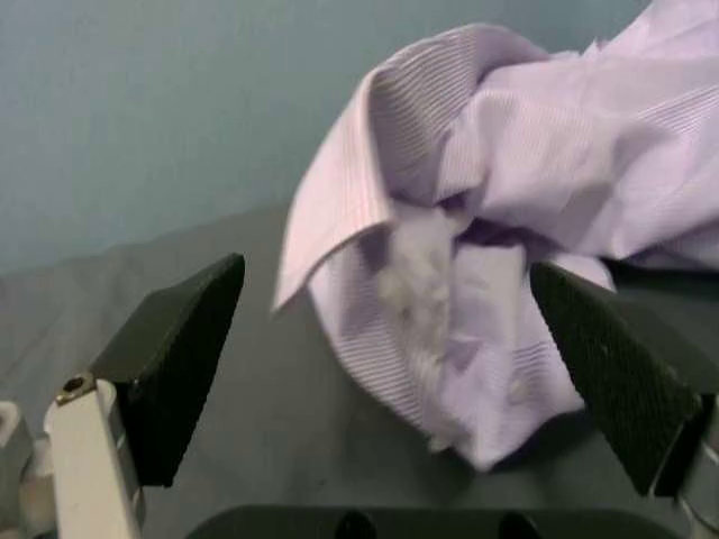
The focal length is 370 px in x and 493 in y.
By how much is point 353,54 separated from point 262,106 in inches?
5.56

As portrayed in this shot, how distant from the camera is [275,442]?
0.605 ft

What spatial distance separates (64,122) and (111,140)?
5.4 cm

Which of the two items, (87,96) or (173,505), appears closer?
(173,505)

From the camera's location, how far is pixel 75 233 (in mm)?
515

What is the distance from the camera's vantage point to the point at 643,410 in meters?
0.082

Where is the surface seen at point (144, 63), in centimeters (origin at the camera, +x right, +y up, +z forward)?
(-27.3, 20.1, 46.8)

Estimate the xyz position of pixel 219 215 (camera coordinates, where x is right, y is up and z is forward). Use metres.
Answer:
(-0.204, 0.063, 0.547)

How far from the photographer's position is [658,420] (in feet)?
0.255

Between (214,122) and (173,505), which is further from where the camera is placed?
(214,122)

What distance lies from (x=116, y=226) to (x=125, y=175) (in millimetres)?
59

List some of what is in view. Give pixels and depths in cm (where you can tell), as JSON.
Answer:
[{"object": "lilac shirt", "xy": [493, 168]}, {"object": "dark seat", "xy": [282, 450], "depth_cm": 18.0}]

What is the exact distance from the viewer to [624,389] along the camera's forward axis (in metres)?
0.087

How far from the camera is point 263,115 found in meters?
0.519

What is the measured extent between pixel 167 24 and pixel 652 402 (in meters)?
0.550

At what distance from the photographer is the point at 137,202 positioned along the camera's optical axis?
1.705 ft

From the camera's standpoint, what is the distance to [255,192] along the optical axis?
54.9 centimetres
